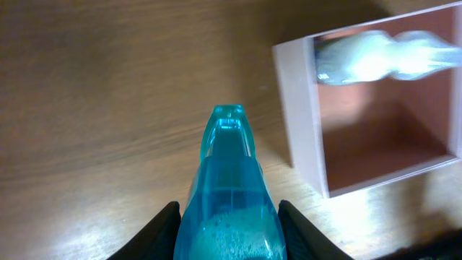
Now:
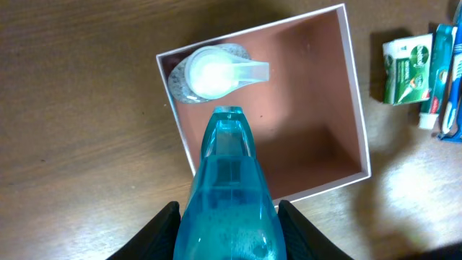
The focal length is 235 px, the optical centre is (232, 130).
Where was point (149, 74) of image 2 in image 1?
[251, 56]
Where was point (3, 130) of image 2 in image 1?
[98, 106]
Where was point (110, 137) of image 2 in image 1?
[206, 117]
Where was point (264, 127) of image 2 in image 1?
[347, 113]
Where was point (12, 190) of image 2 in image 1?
[100, 169]
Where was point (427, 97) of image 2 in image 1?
out of view
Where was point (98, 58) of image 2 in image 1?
[204, 35]
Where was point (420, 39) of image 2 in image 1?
out of view
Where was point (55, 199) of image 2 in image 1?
[143, 179]
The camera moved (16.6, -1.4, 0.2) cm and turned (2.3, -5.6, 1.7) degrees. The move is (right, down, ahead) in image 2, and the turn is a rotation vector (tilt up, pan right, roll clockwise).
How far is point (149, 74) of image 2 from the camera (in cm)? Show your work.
Match in image 1: (251, 56)
Lens distortion: small
With the camera's turn undone = (251, 56) rotated by (-2.3, 5.6, -1.7) degrees = (272, 65)
Parallax in x = 272 - 149 = 123 px
Pixels from centre = 272 - 232 = 40 px
Depth = (focal length * move right - pixels from centre * move ahead) / parallax = (235 * 16.6 - 40 * 0.2) / 123 = (3901 - 8) / 123 = 3893 / 123 = 31.7 cm
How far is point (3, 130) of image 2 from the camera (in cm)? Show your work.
Match in image 1: (98, 106)
Lens distortion: small
With the camera's turn undone = (98, 106) rotated by (-2.3, 5.6, -1.7) degrees = (127, 120)
Parallax in x = 127 - 3 = 124 px
Pixels from centre = 127 - 232 = -105 px
Depth = (focal length * move right - pixels from centre * move ahead) / parallax = (235 * 16.6 - (-105) * 0.2) / 124 = (3901 - (-21)) / 124 = 3922 / 124 = 31.6 cm
